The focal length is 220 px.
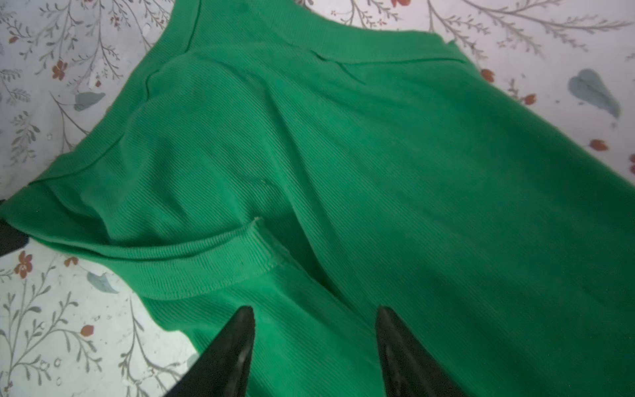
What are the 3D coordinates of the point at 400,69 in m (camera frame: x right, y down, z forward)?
(0.055, -0.075, 0.143)

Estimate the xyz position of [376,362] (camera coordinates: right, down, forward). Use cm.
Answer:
(3.3, 8.6, 12.0)

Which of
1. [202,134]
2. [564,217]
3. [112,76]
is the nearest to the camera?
[564,217]

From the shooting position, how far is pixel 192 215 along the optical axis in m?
0.154

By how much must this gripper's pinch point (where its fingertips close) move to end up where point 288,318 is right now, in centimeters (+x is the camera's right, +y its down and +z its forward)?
(-1.4, 1.5, 3.1)

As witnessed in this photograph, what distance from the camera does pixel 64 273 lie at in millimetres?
172

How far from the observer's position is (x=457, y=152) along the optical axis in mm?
131

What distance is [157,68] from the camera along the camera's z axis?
17.7cm

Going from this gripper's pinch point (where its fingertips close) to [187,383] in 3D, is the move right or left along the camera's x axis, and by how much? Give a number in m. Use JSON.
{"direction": "left", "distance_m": 0.032}

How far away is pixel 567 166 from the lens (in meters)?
0.118

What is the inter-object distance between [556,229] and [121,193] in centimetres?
27.3

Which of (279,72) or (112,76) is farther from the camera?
(112,76)

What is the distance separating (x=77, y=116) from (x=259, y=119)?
0.177 m

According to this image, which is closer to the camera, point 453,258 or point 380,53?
point 453,258

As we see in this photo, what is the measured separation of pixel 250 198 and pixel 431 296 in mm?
121

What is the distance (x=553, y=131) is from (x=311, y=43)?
0.154 meters

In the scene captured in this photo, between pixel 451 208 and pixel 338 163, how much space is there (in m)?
0.070

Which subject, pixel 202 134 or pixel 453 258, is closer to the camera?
pixel 453 258

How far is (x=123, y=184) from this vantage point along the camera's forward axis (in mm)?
165

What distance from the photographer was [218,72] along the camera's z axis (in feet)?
0.531

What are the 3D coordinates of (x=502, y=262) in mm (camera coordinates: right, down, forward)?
(101, 35, 120)

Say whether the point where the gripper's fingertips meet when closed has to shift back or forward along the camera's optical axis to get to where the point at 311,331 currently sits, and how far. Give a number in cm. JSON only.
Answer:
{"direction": "forward", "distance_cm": 2.9}

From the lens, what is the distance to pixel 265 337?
0.425 ft

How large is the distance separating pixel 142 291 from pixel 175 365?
0.173 ft

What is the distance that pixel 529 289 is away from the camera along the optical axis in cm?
11.6

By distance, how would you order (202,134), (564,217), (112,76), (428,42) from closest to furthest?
(564,217)
(428,42)
(202,134)
(112,76)

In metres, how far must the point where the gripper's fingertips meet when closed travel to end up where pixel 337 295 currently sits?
0.038
